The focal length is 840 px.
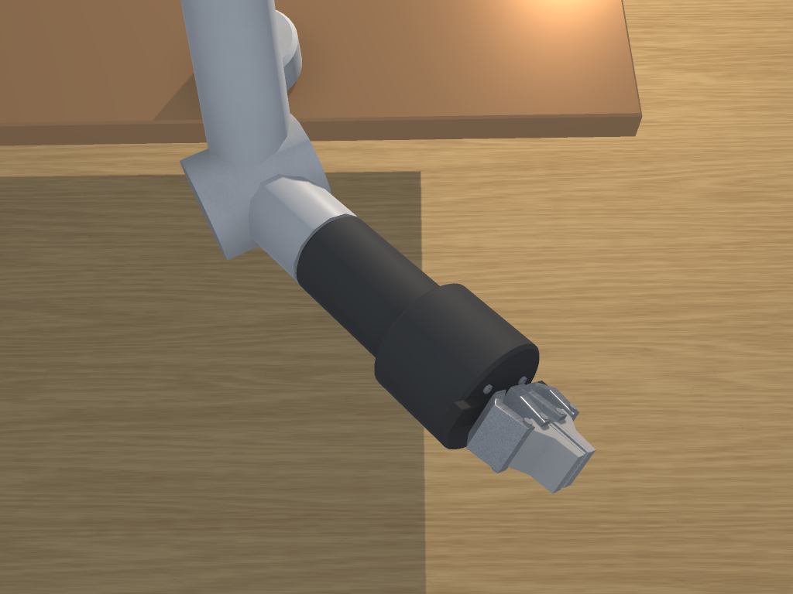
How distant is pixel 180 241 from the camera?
1.453m

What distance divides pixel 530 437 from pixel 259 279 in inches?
42.45

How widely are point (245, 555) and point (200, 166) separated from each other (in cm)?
85.8

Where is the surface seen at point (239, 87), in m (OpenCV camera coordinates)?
(-0.086, -0.115, 0.458)

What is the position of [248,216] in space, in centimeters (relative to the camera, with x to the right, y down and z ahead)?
(-8.5, -4.6, 47.9)

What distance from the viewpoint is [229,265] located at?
1427 mm

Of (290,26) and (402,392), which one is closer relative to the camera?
(402,392)

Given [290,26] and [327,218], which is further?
[290,26]

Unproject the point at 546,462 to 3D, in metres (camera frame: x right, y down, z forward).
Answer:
(0.069, 0.076, 0.385)

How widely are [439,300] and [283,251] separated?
0.103m

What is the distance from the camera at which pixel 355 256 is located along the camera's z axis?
17.30 inches

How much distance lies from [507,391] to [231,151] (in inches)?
8.19

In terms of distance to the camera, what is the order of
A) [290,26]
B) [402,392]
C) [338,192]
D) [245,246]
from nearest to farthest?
1. [402,392]
2. [245,246]
3. [290,26]
4. [338,192]

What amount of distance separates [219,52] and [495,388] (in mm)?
231

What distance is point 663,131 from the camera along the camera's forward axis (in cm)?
153.4

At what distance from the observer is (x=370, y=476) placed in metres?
1.251

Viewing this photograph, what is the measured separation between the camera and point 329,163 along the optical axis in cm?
152.2

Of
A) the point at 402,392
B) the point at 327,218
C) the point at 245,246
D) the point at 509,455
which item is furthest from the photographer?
the point at 245,246

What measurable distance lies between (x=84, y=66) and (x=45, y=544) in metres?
0.782

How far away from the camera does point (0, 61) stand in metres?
0.735

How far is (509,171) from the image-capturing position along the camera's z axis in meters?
1.502

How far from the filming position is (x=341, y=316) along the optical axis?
17.44 inches
